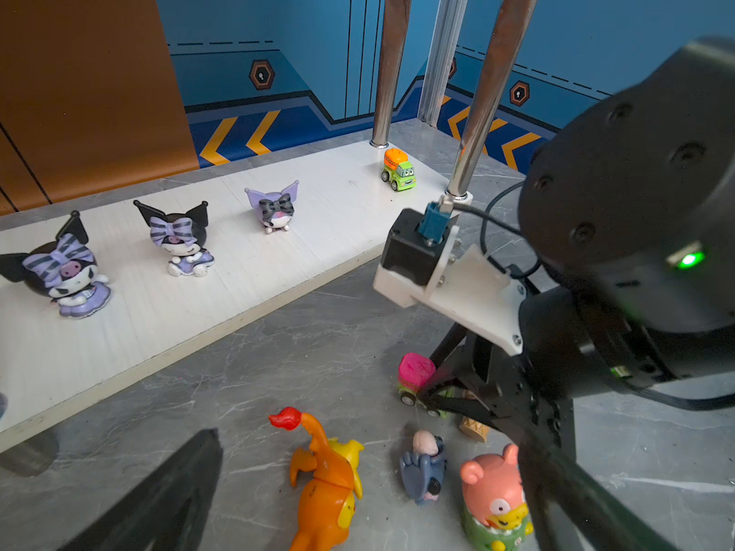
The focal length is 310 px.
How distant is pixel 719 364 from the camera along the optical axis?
0.403ft

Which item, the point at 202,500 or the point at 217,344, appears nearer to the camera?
the point at 202,500

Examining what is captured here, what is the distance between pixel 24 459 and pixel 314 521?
0.650ft

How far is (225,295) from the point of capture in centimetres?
26.0

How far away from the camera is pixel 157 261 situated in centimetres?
27.6

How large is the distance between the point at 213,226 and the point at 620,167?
0.324 metres

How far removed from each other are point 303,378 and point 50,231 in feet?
0.873

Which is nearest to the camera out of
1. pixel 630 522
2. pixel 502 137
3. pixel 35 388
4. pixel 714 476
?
pixel 630 522

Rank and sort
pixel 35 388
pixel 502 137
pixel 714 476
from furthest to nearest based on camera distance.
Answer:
pixel 502 137 > pixel 714 476 > pixel 35 388

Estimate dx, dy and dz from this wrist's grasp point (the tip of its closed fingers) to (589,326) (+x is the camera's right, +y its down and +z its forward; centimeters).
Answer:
(10.9, -2.6, 5.6)

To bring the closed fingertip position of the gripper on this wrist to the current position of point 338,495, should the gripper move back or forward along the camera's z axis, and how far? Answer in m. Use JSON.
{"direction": "forward", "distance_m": 0.106}

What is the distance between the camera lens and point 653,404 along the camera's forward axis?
0.312 m

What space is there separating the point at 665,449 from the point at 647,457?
23 mm

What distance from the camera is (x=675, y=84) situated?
8.7 cm

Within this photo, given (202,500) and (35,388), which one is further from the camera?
(35,388)

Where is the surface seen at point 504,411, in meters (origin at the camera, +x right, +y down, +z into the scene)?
(0.071, 0.066, 0.162)

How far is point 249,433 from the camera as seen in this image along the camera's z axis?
0.253 metres

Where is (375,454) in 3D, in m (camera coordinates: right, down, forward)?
(0.006, 0.136, 0.253)

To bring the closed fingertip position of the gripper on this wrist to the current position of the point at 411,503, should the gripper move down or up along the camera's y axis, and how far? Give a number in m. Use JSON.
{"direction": "down", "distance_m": 0.111}

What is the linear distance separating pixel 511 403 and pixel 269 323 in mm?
243

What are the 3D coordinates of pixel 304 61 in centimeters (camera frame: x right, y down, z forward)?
(-11.6, -36.8, 56.2)

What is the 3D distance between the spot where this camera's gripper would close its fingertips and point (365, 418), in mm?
189

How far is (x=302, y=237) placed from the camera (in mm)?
321

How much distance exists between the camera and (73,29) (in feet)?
1.182

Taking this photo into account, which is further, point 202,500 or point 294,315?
point 294,315

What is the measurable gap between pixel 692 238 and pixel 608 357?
8.9 centimetres

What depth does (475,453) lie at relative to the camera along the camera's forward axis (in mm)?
262
